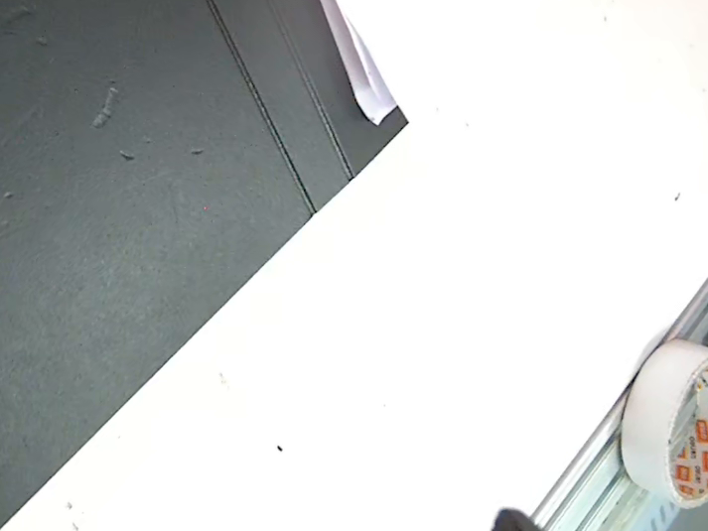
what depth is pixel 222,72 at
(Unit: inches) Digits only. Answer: 8.3
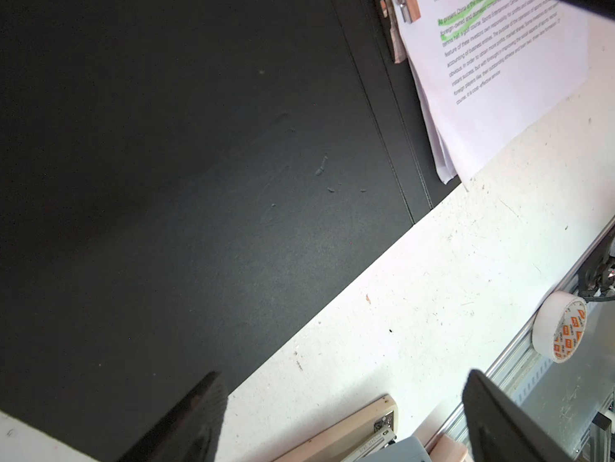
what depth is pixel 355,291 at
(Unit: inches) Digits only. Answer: 8.3
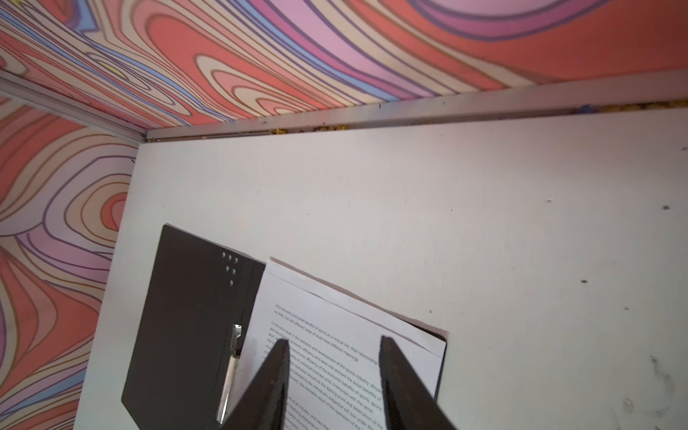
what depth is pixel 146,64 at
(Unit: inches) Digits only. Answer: 12.9
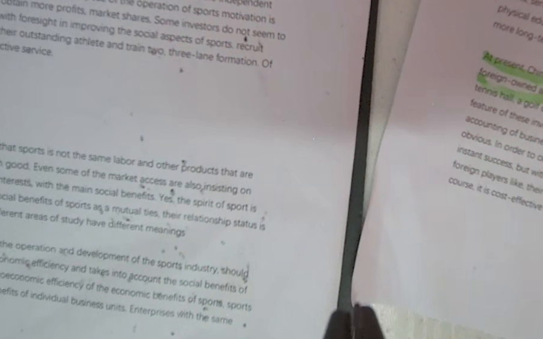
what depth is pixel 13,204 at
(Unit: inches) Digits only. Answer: 7.7
